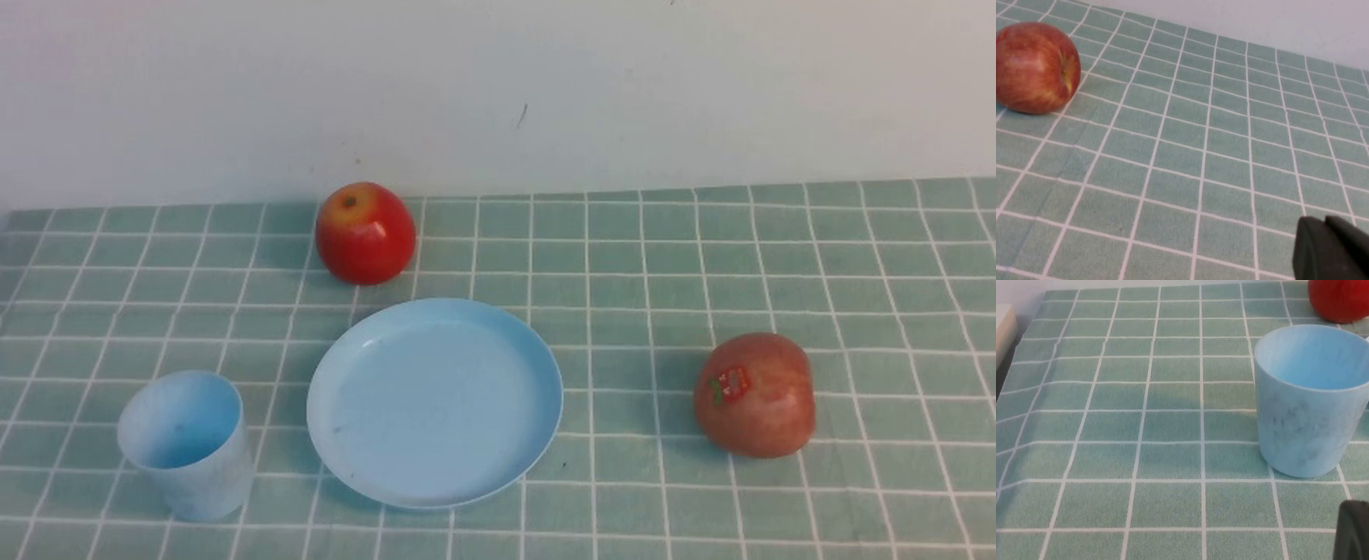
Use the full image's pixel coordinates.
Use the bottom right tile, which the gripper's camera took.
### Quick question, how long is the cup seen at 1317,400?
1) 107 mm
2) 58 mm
1) 107 mm

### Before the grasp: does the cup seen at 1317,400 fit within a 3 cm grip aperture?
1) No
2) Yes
1) No

